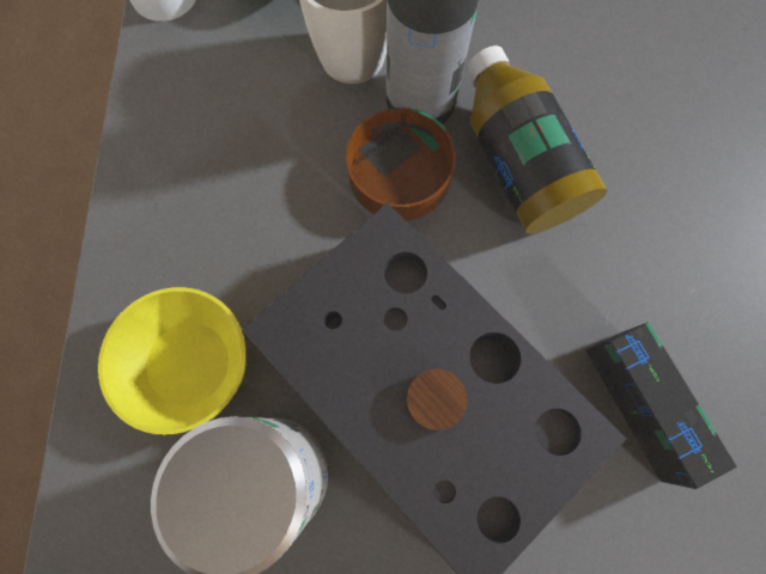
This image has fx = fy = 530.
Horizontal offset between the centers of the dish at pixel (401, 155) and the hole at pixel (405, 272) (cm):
9.6
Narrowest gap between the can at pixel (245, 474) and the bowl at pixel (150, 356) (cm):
1.3
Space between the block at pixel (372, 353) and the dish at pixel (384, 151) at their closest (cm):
1.0
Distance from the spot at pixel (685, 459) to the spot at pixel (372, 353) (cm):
19.7
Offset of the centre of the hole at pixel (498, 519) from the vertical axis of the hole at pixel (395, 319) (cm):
12.7
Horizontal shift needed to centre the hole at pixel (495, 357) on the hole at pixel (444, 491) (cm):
8.2
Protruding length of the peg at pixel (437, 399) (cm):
1.2
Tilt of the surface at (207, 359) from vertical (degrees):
90
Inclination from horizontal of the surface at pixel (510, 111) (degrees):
28
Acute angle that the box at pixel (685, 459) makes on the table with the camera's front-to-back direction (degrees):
25
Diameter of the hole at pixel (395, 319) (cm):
1.5
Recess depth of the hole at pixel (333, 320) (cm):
2.2
